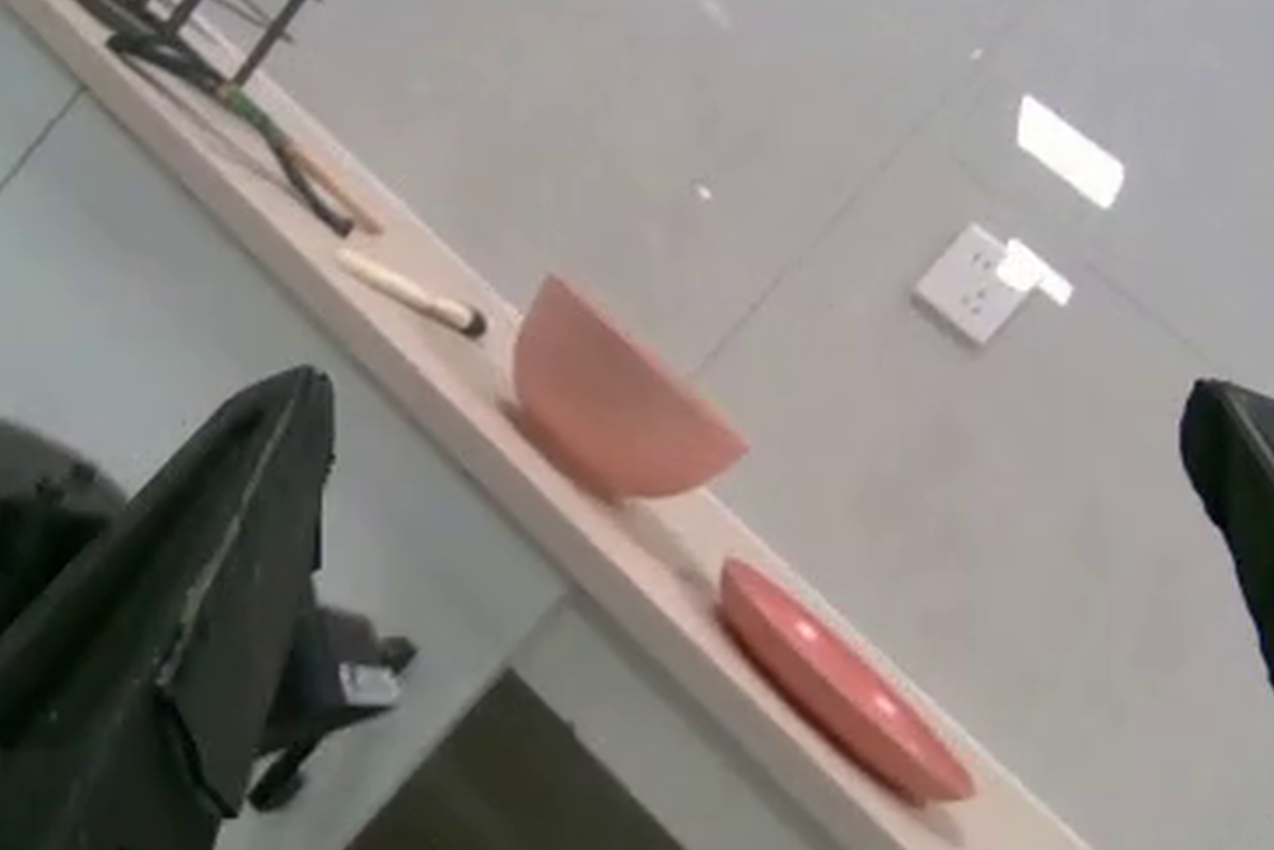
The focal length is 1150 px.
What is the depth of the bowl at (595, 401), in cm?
59.2
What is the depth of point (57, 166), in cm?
59.9
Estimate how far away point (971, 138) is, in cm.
105.8
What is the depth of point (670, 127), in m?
1.141
